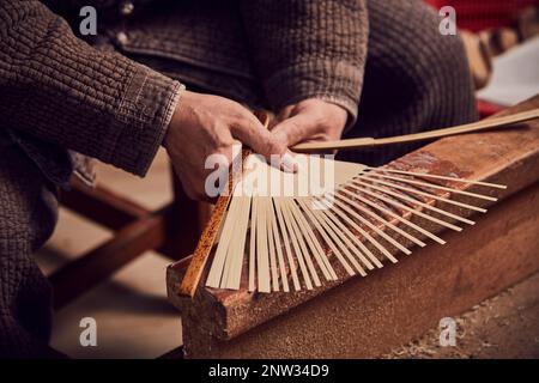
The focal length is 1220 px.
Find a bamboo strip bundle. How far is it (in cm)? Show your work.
Location: (328, 222)
Opposite edges: (218, 243), (503, 186)
Span in pixels = √((503 − 218)² + (243 − 186)²) = 291 px
Real span ≈ 30.0 cm
Depth = focal length × real span / span in pixels = 1220 × 30.0 / 291 = 125.8 cm
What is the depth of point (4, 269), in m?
1.412
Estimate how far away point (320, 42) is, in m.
1.512
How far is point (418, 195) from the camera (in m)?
1.317
